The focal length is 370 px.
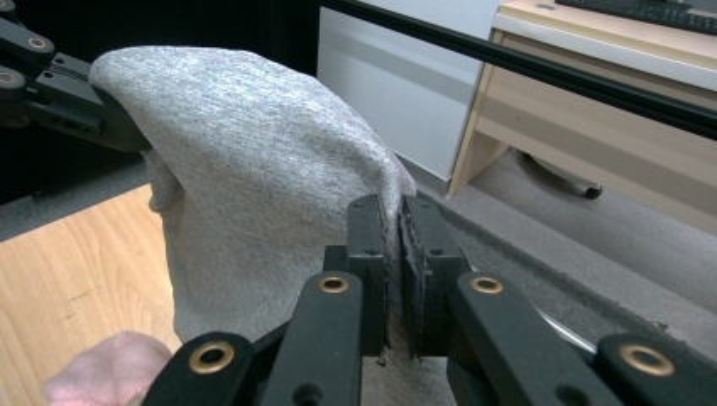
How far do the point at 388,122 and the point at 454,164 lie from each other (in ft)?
1.115

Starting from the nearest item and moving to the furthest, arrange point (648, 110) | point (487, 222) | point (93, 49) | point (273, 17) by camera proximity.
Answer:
point (648, 110) → point (93, 49) → point (273, 17) → point (487, 222)

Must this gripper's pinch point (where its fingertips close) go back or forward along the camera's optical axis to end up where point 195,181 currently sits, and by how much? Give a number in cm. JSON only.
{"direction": "forward", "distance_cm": 2.0}

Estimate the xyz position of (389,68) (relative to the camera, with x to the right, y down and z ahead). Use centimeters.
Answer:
(12.5, -52.5, 143.4)

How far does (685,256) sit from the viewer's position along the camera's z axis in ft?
4.476

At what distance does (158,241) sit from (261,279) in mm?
390

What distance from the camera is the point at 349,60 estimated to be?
1558 millimetres

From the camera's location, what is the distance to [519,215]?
1470 mm

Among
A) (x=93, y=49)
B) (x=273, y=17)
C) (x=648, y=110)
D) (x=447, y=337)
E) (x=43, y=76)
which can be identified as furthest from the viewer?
(x=273, y=17)

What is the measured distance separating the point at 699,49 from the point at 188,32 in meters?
1.447

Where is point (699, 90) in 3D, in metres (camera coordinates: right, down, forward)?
(0.809, -0.266, 0.866)

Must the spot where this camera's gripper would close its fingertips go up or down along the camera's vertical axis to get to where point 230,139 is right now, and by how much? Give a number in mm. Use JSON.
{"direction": "up", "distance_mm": 26}

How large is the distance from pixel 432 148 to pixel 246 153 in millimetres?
1423

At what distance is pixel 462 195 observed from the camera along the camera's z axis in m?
1.544

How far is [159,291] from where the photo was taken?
16.72 inches

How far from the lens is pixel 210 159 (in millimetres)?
120

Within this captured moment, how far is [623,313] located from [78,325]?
138.3cm

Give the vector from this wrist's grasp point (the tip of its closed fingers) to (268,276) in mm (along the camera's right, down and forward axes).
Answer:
(-47, 25, 43)

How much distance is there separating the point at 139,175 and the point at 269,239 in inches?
61.56

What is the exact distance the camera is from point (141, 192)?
55.1 cm

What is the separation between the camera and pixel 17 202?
1.290 meters

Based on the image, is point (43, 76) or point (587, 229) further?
point (587, 229)

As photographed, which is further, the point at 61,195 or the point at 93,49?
the point at 61,195

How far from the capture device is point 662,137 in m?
0.970

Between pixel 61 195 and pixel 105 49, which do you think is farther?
pixel 61 195

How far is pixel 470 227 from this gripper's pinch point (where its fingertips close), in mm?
1358

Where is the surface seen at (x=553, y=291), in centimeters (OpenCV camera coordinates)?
(64.2, 29.2, 119.7)
